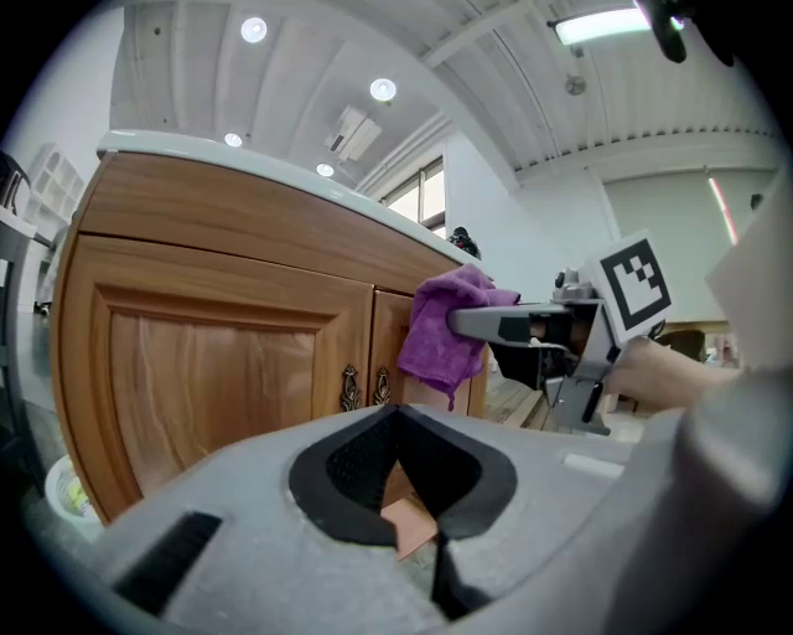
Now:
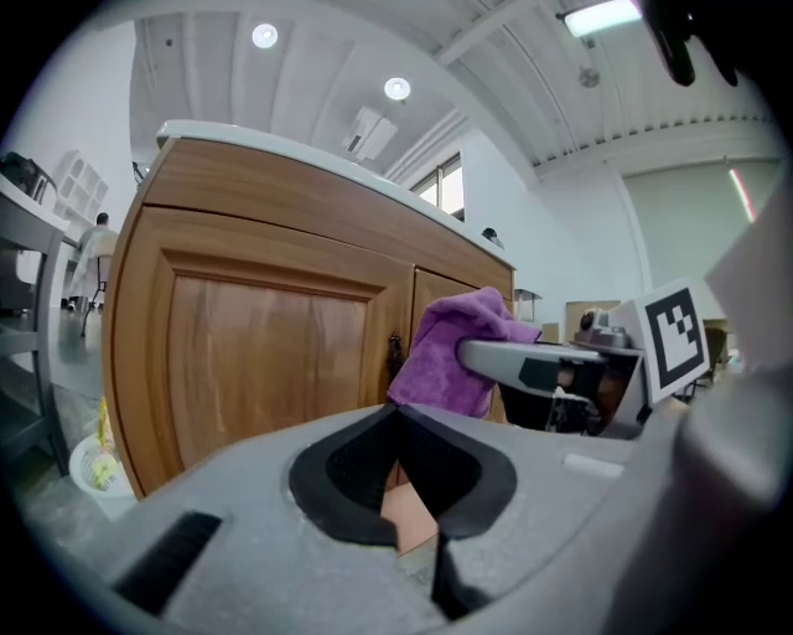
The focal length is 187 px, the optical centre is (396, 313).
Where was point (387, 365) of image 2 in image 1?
[340, 403]
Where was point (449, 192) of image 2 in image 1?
[430, 195]
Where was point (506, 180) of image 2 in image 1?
[487, 184]
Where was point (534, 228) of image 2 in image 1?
[514, 232]
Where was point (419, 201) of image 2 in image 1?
[384, 211]
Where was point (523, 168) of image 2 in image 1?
[505, 172]
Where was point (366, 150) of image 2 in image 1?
[348, 151]
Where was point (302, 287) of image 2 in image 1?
[242, 322]
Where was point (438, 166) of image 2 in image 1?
[420, 169]
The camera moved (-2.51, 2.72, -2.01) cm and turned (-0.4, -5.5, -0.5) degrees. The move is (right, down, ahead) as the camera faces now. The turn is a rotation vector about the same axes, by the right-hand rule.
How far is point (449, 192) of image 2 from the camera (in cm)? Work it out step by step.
Same point in image 1: (430, 195)
Lens distortion: too large to triangulate
Depth ≈ 368.5 cm
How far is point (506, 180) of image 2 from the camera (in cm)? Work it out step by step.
Same point in image 1: (487, 184)
Lens distortion: too large to triangulate
Depth ≈ 229.4 cm
